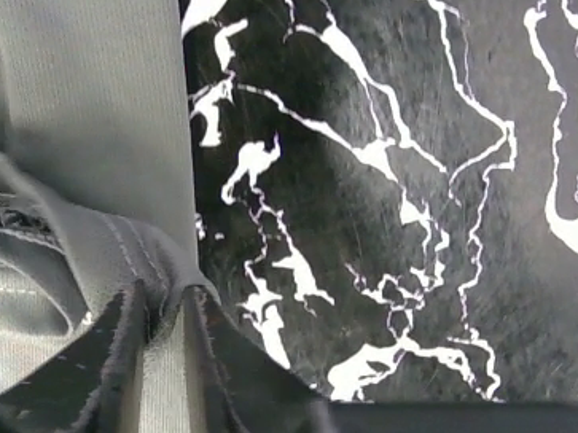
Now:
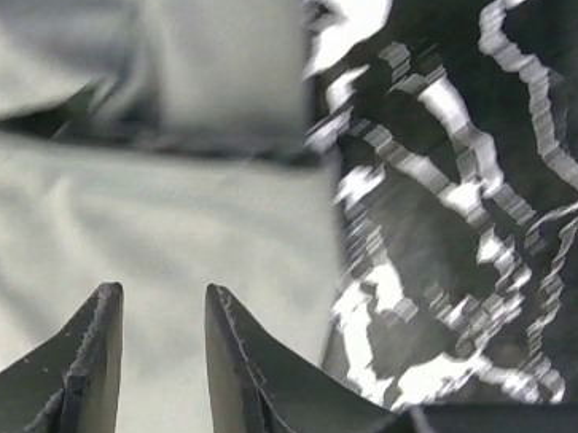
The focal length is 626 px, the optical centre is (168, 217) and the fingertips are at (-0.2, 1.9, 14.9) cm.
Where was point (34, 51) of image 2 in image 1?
out of view
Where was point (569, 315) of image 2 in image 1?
[491, 275]
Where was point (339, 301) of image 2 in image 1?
[251, 298]
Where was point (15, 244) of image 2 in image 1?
out of view
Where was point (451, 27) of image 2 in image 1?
out of view
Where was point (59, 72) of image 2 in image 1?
out of view
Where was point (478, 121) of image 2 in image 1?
[375, 74]
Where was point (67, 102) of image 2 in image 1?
out of view
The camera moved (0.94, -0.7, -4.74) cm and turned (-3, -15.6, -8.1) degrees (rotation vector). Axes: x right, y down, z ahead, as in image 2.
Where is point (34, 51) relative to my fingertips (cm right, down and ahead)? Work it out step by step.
In image 1: out of view, so can't triangulate
Estimated depth ≈ 23.2 cm
Right of the camera = (x - centre x) · depth / focal length = (34 - 168) · 23.2 / 626 = -5.0 cm
Down from the camera = (y - centre y) · depth / focal length = (51 - 217) · 23.2 / 626 = -6.2 cm
From the fingertips = (right, down, depth) - fingertips = (-5.0, -6.2, 23.2) - (-0.2, 1.9, 14.9) = (-4.8, -8.1, 8.3) cm
Between the fingers? no
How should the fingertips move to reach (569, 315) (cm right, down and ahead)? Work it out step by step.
In image 1: (491, 275)
Lens distortion: small
Without the rotation = (491, 275) rotated by (3, 15.6, 8.1) degrees = (733, 318)
Disparity in x = 733 - 569 = 164 px
Pixels from centre = 733 - 168 = 565 px
Depth = (focal length · move right - pixels from centre · move ahead) / disparity = (626 · 0.94 - 565 · (-4.74)) / 164 = (588.44 - (-2678.1)) / 164 = 3266.54 / 164 = 19.9 cm
Right of the camera ≈ 12.9 cm
Down from the camera ≈ 3.2 cm
From the fingertips = (right, down, depth) - fingertips = (12.9, 3.2, 19.9) - (-0.2, 1.9, 14.9) = (13.1, 1.3, 5.0) cm
Between the fingers? no
